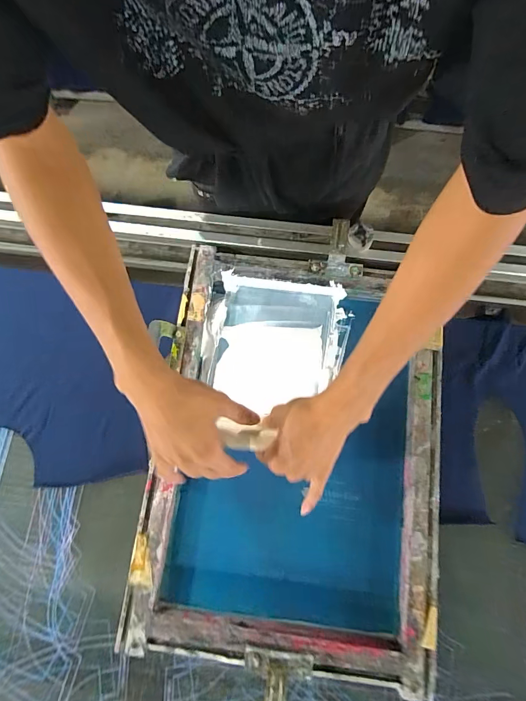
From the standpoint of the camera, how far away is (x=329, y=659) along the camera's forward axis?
0.453m

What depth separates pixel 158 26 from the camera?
11.08 inches

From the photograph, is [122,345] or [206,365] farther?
[206,365]

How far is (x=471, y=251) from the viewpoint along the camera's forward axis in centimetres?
27.5

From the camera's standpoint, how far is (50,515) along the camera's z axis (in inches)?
20.36

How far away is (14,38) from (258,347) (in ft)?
1.355

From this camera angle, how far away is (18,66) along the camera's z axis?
0.829 ft

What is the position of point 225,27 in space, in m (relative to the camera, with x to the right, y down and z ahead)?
(-0.027, -0.231, 0.254)

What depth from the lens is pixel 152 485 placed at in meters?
0.498

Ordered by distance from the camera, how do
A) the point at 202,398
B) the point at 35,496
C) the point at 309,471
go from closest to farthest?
the point at 202,398 < the point at 309,471 < the point at 35,496

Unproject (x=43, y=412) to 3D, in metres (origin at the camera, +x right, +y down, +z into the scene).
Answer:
(-0.331, 0.094, 0.552)

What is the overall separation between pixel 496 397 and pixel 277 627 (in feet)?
1.466

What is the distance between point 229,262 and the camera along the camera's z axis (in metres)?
0.560

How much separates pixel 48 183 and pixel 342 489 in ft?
1.626

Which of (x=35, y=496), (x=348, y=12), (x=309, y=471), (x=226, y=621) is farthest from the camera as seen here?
(x=35, y=496)

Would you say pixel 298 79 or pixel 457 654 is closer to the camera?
pixel 298 79

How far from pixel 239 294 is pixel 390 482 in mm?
359

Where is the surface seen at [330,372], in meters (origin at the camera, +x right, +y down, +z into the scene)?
(0.103, 0.033, 0.542)

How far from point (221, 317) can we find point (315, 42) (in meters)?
0.369

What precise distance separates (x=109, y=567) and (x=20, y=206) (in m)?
0.473

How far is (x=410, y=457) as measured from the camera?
49.8 centimetres

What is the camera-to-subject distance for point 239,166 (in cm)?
47.9
